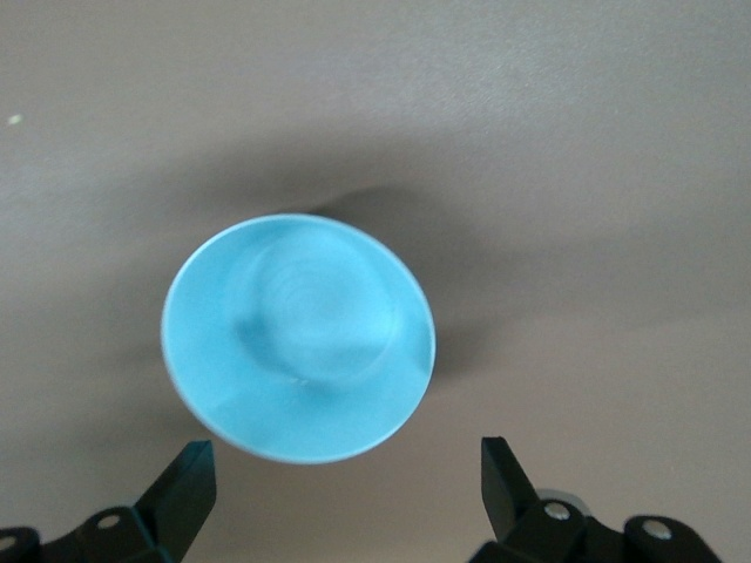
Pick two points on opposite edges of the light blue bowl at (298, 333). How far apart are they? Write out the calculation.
Actual size: about 12.5 cm
Edge pixels: (162, 338), (434, 338)
Size in pixels = 434 - 162 = 272 px
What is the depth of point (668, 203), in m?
0.224
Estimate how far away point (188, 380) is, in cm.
21.5
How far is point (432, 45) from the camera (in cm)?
20.5
